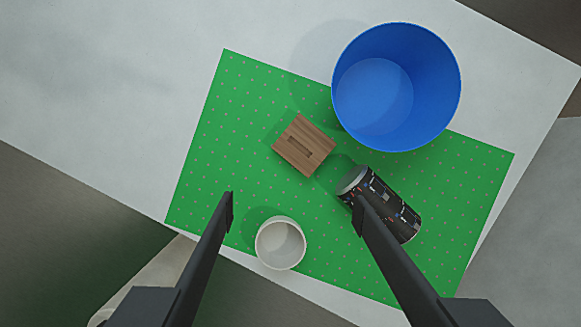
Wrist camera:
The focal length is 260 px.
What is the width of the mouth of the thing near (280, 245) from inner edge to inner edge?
8cm.
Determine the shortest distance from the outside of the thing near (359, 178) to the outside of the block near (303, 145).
4cm.
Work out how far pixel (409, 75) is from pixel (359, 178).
19cm.
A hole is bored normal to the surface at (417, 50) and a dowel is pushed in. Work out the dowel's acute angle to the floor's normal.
74 deg.
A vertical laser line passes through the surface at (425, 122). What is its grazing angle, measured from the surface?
16 deg.
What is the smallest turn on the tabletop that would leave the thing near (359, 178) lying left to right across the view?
44 deg.
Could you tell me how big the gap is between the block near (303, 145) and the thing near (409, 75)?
3cm.
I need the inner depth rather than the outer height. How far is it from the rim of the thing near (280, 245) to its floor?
4cm.
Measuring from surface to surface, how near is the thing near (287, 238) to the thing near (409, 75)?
16cm.
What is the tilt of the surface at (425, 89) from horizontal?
74 deg.
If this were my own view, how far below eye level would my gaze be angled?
84 deg.
